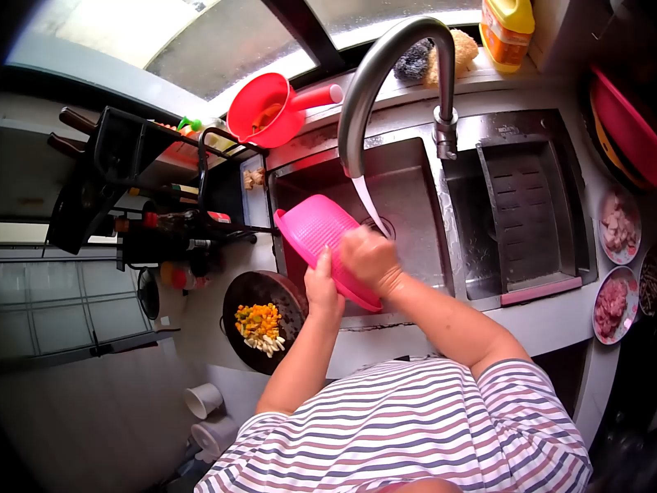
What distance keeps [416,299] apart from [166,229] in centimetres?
50.8

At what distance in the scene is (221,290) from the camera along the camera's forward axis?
73.2cm

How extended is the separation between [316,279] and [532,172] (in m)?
0.526

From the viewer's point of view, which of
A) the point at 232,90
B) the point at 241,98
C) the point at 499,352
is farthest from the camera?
the point at 232,90

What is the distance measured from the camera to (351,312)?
0.529 metres

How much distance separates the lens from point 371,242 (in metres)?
0.395

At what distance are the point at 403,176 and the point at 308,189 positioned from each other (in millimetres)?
266

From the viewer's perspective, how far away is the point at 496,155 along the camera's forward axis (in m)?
0.443

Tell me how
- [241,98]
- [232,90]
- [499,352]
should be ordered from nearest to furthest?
[499,352] → [241,98] → [232,90]

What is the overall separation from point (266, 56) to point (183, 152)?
197.6cm

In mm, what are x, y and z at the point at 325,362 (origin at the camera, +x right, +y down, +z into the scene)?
(-7, 186, 378)

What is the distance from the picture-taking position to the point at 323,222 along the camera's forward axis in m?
0.465

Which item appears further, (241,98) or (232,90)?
(232,90)

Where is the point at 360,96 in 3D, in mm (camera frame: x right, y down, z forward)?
(22, -113, 164)

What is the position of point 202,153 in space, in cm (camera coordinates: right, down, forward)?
(-23.7, -17.2, 40.4)

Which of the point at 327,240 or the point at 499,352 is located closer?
the point at 499,352

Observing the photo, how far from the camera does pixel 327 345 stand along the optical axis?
38.2 cm

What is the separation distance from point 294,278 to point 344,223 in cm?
19.7

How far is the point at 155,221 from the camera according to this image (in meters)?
0.429

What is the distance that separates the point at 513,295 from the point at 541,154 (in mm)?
336

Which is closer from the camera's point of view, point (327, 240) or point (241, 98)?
point (327, 240)

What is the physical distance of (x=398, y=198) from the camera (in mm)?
660

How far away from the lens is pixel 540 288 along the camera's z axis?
0.363 meters
